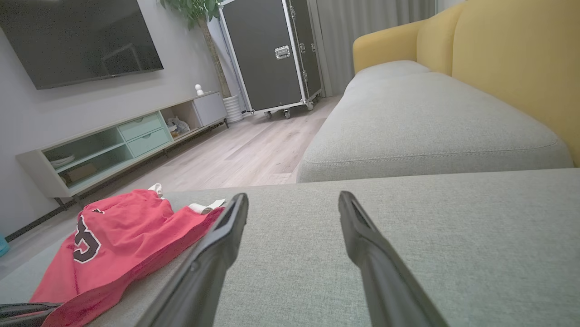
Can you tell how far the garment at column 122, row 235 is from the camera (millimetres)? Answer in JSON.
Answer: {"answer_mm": 320}
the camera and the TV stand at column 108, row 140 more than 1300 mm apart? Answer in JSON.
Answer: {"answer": true}
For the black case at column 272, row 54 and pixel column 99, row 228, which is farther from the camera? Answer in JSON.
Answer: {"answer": "black case at column 272, row 54"}
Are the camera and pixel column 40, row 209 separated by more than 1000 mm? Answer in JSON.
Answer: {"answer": true}
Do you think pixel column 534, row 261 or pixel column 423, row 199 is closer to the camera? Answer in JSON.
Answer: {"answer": "pixel column 534, row 261"}
